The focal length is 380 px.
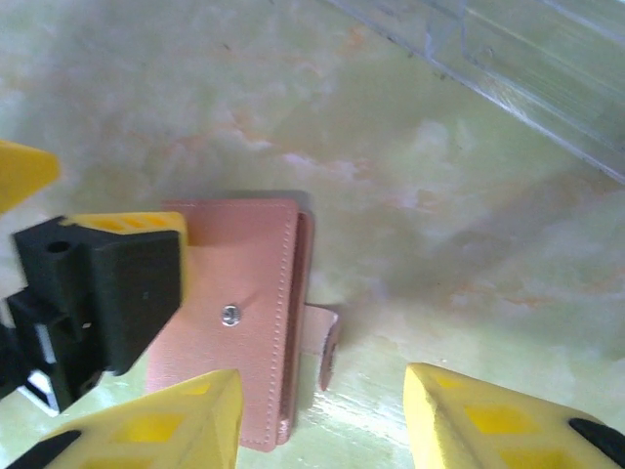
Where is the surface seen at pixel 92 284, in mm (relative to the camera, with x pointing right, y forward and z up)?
(-70, 119, -16)

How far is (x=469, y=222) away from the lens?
0.149 metres

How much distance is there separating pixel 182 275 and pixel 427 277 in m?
0.099

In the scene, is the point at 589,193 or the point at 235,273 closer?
the point at 589,193

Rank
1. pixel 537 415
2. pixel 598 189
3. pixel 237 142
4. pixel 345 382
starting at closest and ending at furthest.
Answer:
pixel 537 415 < pixel 598 189 < pixel 345 382 < pixel 237 142

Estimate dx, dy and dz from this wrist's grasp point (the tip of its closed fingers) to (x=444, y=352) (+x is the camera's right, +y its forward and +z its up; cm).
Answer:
(5.0, 5.8, -1.0)

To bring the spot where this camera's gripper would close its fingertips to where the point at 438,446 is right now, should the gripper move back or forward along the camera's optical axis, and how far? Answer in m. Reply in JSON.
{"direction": "back", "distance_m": 0.024}

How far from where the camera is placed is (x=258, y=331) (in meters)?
0.170

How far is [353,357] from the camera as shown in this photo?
163mm

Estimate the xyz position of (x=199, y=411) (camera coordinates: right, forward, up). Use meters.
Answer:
(-0.021, 0.070, -0.033)

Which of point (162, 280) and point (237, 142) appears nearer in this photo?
point (162, 280)

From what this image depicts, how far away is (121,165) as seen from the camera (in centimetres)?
21.1

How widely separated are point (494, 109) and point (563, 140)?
0.089 ft

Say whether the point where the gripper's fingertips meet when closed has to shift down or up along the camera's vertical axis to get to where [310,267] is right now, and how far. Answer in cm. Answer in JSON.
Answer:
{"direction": "up", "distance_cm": 2.2}

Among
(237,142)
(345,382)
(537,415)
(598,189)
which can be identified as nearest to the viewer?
(537,415)

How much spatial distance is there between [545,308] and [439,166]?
0.066 m

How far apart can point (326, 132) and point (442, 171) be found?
5.3 cm

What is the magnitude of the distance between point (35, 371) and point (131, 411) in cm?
7.9

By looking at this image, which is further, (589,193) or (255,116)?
(255,116)

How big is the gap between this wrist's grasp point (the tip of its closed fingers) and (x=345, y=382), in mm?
77

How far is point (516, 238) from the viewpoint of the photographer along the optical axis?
0.143m

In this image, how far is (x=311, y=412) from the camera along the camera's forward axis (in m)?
0.169

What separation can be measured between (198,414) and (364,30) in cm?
16.1

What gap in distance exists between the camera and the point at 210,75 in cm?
19.2

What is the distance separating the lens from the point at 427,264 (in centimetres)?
15.4

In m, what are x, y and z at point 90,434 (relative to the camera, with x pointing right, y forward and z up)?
(-0.038, 0.063, -0.033)

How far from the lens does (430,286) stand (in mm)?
153
